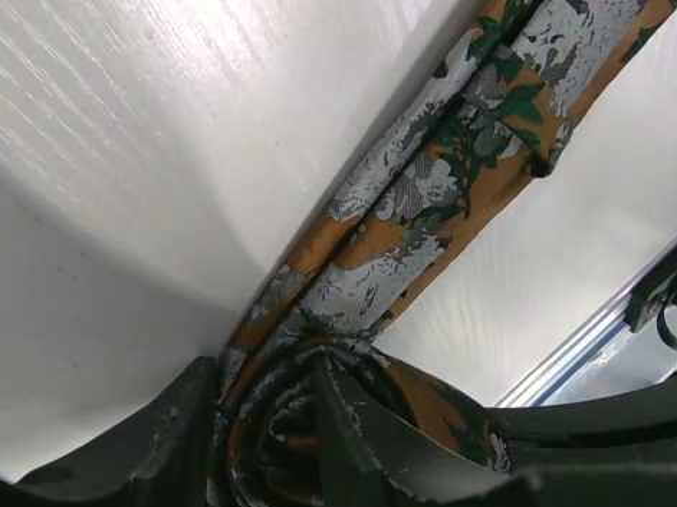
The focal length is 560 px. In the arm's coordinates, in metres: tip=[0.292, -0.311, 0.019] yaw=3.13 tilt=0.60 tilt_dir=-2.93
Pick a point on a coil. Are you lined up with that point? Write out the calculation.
Coil: at (272, 487)
Going straight down, the gripper lands at: (255, 361)
Gap right in the image ≈ -0.009 m (measured parallel to the ground, though from here the point appears right of the landing spot)
Gap up in the image ≈ -0.026 m
Image right, in the arm's axes = (cos(yaw), sin(yaw)) = (cos(3.13), sin(3.13)) = (-1.000, 0.012)
Image up, in the arm's axes = (-sin(yaw), cos(yaw)) = (-0.012, -1.000)
Move = gap right * image right + gap up * image up = -0.009 * (-1.000, 0.012) + (-0.026) * (-0.012, -1.000) = (0.009, 0.026) m
New position = tip + move = (0.292, -0.311) + (0.009, 0.026) = (0.301, -0.285) m
Length of the move = sqrt(0.009^2 + 0.026^2) = 0.028 m
Lined up (within 0.02 m)? 0.028 >= 0.02, so no
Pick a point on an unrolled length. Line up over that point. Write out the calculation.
Unrolled length: at (452, 142)
Going straight down, the gripper lands at: (255, 361)
Gap right in the image ≈ 0.057 m
Gap up in the image ≈ 0.048 m
Image right, in the arm's axes = (cos(yaw), sin(yaw)) = (cos(3.13), sin(3.13)) = (-1.000, 0.012)
Image up, in the arm's axes = (-sin(yaw), cos(yaw)) = (-0.012, -1.000)
Move = gap right * image right + gap up * image up = 0.057 * (-1.000, 0.012) + 0.048 * (-0.012, -1.000) = (-0.058, -0.047) m
New position = tip + move = (0.292, -0.311) + (-0.058, -0.047) = (0.234, -0.358) m
Length of the move = sqrt((-0.058)^2 + (-0.047)^2) = 0.075 m
Lined up already (within 0.02 m)? 0.075 >= 0.02, so no
